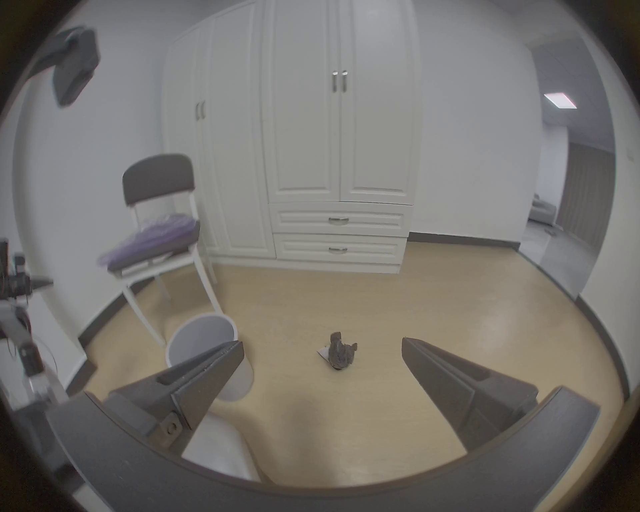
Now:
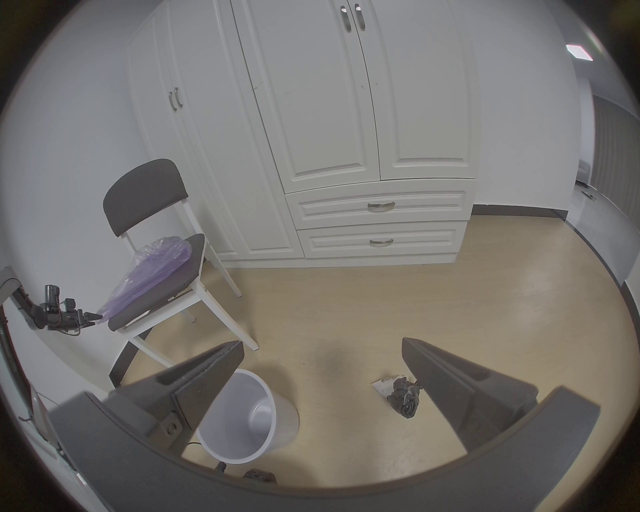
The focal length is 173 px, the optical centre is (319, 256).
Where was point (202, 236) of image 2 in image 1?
[198, 222]
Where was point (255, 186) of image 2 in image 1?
[247, 194]
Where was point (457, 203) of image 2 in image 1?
[397, 223]
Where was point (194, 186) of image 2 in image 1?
[199, 183]
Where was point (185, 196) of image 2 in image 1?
[192, 188]
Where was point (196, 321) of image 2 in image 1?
[171, 301]
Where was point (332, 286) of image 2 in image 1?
[295, 282]
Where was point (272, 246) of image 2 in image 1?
[251, 245]
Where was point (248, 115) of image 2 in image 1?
[253, 140]
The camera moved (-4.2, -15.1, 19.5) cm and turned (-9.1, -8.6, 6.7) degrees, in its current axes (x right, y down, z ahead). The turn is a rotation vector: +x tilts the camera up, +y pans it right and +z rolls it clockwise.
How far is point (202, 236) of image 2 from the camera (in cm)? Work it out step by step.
Match in image 1: (198, 222)
Lens distortion: too large to triangulate
Estimated depth ~ 63.1 cm
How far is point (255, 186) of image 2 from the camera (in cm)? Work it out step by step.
Match in image 1: (247, 194)
Lens distortion: too large to triangulate
Estimated depth ~ 71.8 cm
